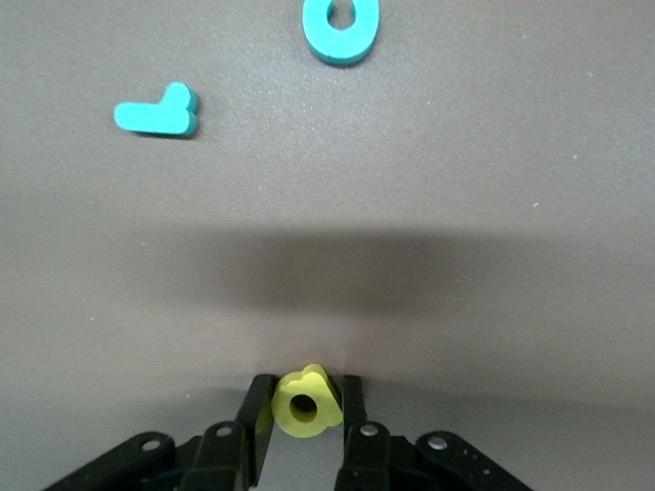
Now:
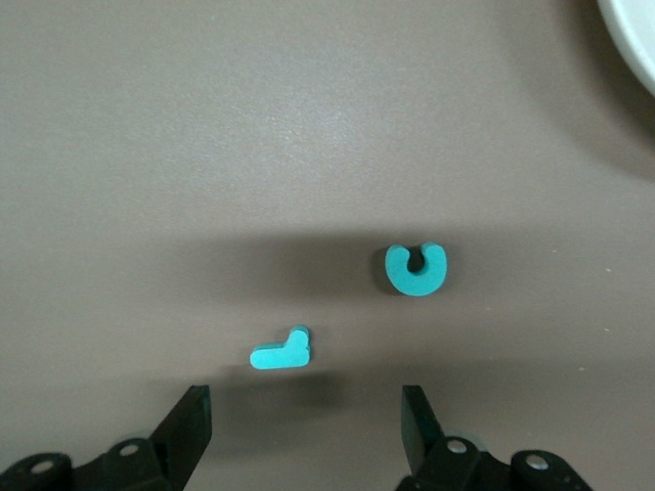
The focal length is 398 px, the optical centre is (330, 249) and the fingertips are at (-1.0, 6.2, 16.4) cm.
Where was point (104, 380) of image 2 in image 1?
out of view
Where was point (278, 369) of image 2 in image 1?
[149, 133]
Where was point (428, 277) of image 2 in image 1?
[353, 32]
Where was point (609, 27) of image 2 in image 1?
out of view
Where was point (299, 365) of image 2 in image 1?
[176, 132]
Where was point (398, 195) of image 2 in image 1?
out of view
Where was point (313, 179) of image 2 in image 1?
out of view
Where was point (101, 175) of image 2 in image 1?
out of view
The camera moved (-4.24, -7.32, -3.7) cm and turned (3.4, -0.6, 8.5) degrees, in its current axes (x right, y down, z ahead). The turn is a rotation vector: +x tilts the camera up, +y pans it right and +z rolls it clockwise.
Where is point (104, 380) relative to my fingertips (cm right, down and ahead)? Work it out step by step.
Match in image 1: out of view, so can't triangulate
Depth ≈ 17.8 cm
Right of the camera = (x - centre x) * depth / focal length = (104 - 330) * 17.8 / 398 = -10.1 cm
Down from the camera = (y - centre y) * depth / focal length = (380 - 249) * 17.8 / 398 = 5.9 cm
From the fingertips = (right, down, depth) - fingertips = (-10.1, 5.9, 17.8) - (-1.0, 6.2, 16.4) = (-9.1, -0.3, 1.4) cm
Would the fingertips close on that exact spot? no
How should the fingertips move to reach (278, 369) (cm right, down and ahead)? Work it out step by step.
Match in image 1: (149, 133)
Lens distortion: small
With the camera's turn undone = (149, 133) rotated by (-3.4, 0.6, -8.5) degrees = (143, 186)
Parallax in y = 186 - 369 = -183 px
Pixels from centre = 186 - 249 = -63 px
Depth = (focal length * move down - pixels from centre * move ahead) / parallax = (398 * (-7.32) - (-63) * (-3.7)) / (-183) = (-2913.36 - 233.1) / (-183) = -3146.46 / (-183) = 17.2 cm
Right of the camera = (x - centre x) * depth / focal length = (278 - 330) * 17.2 / 398 = -2.2 cm
Down from the camera = (y - centre y) * depth / focal length = (369 - 249) * 17.2 / 398 = 5.2 cm
From the fingertips = (right, down, depth) - fingertips = (-2.2, 5.2, 17.2) - (-1.0, 6.2, 16.4) = (-1.2, -1.0, 0.8) cm
Would the fingertips close on that exact spot? maybe
